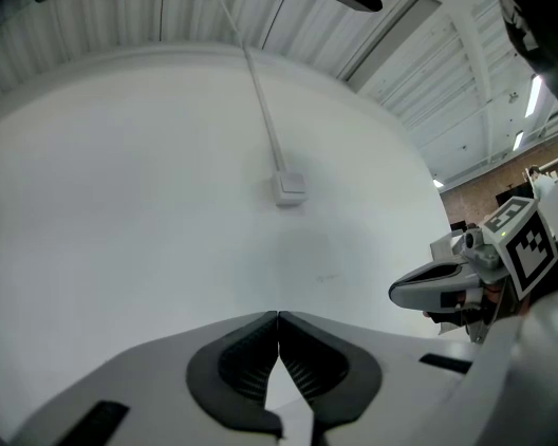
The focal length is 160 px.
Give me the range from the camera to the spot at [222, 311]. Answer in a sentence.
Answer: The camera's distance to the spot at [222, 311] comes out to 0.30 meters.
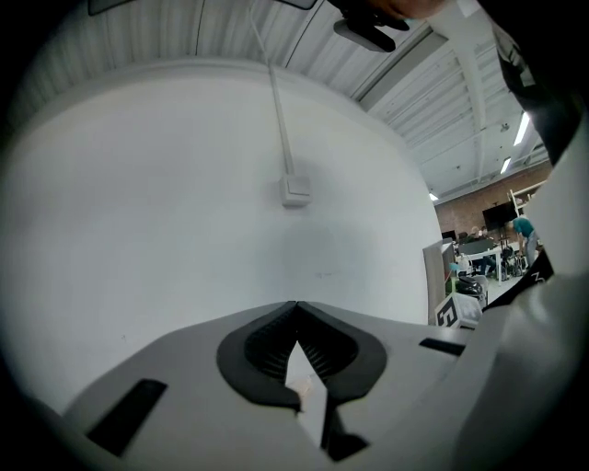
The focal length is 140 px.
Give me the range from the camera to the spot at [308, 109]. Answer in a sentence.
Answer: The camera's distance to the spot at [308, 109] comes out to 0.60 meters.
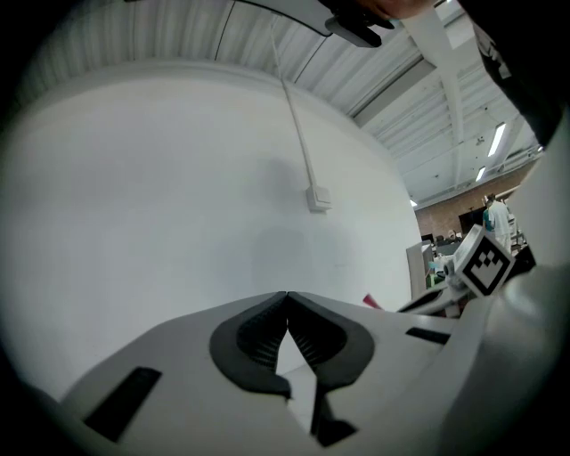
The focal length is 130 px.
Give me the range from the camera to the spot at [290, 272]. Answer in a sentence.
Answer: The camera's distance to the spot at [290, 272] comes out to 0.39 meters.
